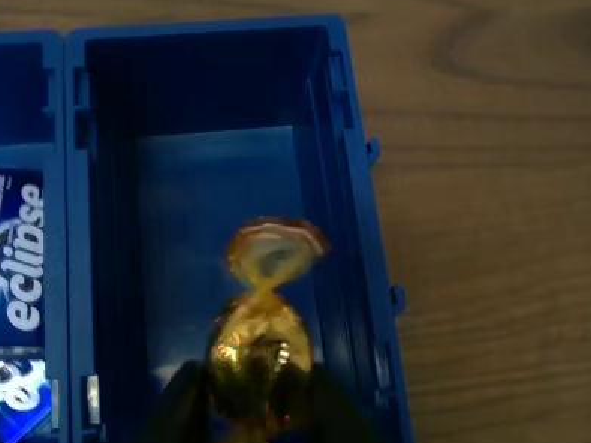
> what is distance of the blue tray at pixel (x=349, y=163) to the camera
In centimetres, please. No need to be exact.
17
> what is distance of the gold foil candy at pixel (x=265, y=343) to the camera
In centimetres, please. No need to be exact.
10
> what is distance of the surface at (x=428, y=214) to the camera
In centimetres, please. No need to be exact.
26
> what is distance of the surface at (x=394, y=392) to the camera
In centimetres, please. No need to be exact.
15
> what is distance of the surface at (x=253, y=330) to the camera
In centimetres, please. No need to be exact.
10
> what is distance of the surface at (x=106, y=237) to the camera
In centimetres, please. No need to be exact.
17
